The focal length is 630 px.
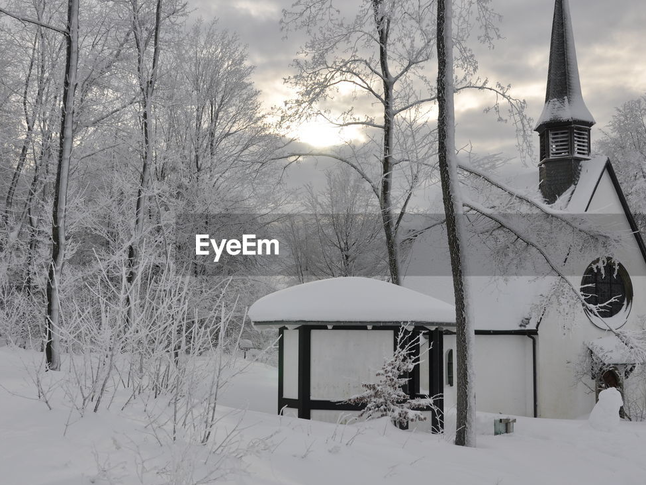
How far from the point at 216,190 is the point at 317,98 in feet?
22.7

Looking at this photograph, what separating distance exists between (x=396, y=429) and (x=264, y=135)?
50.1 ft

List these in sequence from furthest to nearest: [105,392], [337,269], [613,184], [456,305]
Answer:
1. [337,269]
2. [613,184]
3. [456,305]
4. [105,392]

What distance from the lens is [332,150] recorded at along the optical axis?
17370mm

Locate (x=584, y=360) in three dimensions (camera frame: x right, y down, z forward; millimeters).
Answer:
(7932, 3593, 19446)

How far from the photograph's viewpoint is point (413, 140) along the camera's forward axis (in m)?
16.8

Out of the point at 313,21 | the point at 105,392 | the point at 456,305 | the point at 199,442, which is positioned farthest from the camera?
the point at 313,21

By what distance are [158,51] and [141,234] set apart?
560 cm

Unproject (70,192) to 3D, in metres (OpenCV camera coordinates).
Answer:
(-6.81, -1.35, 16.81)

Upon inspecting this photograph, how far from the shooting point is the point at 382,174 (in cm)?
1735

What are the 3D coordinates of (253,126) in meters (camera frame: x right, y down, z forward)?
(-2.56, -4.23, 23.05)

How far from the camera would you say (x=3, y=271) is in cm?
1536

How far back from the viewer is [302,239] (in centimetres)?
2903

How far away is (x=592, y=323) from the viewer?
2052 centimetres

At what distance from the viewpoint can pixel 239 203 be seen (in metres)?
22.2

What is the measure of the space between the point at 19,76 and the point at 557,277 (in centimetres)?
1554

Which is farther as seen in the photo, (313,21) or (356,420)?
(313,21)

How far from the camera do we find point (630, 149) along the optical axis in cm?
2571

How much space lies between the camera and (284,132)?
16.6 meters

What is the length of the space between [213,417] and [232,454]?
1.19 ft

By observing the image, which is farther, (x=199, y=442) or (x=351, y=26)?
(x=351, y=26)

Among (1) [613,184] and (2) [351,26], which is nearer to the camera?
(2) [351,26]

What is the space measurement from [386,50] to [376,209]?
1131 centimetres
